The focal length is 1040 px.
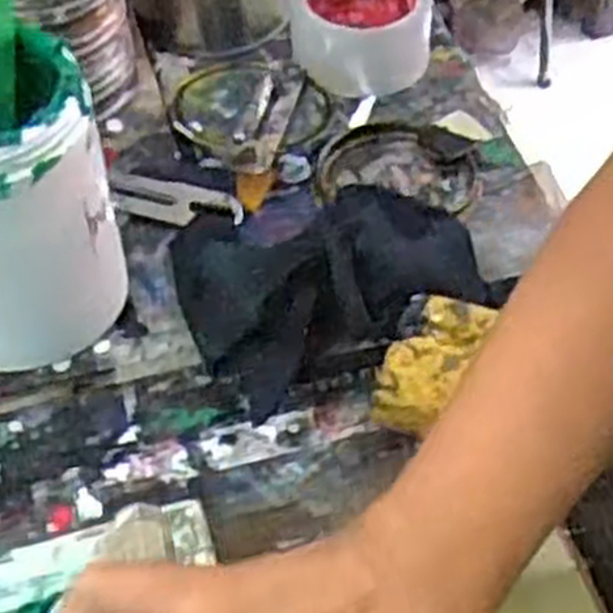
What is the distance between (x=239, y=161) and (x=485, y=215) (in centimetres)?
15.3

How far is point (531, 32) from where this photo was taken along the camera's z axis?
209.7 centimetres

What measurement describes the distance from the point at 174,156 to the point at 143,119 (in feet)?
0.160

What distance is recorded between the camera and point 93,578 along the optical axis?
0.345 meters

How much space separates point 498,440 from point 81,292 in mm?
246

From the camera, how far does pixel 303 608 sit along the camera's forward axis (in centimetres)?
34.1

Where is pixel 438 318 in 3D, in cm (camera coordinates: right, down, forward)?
(6.6, 0.6, 52.3)

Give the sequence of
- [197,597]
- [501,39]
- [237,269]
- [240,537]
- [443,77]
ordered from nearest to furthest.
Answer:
[197,597] → [240,537] → [237,269] → [443,77] → [501,39]

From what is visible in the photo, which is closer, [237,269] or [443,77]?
[237,269]

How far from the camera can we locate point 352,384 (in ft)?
1.770

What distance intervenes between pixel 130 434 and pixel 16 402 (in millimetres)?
59

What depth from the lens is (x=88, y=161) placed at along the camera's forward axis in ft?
1.590

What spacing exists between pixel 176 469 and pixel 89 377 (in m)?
0.067

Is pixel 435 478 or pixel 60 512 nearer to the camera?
pixel 435 478

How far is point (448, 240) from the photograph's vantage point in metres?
0.554

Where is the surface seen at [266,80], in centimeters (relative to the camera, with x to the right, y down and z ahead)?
(-2.6, -14.9, 69.0)

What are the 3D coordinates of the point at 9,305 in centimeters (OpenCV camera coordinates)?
(-14.1, -0.1, 52.5)

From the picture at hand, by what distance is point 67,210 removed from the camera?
1.640 feet

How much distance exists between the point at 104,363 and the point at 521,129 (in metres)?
1.714

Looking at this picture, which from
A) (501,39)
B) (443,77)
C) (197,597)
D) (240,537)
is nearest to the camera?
(197,597)

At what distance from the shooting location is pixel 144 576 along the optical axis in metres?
0.346

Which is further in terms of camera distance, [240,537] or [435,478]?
[240,537]

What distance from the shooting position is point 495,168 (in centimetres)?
65.0
